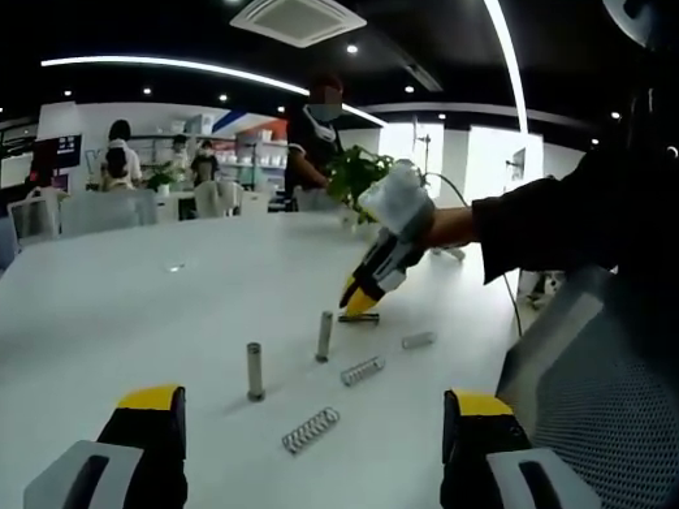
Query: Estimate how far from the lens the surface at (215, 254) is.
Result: Roughly 64.7 centimeters
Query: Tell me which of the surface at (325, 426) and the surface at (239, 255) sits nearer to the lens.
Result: The surface at (325, 426)
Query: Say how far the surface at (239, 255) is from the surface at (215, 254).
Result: Roughly 6.8 centimeters
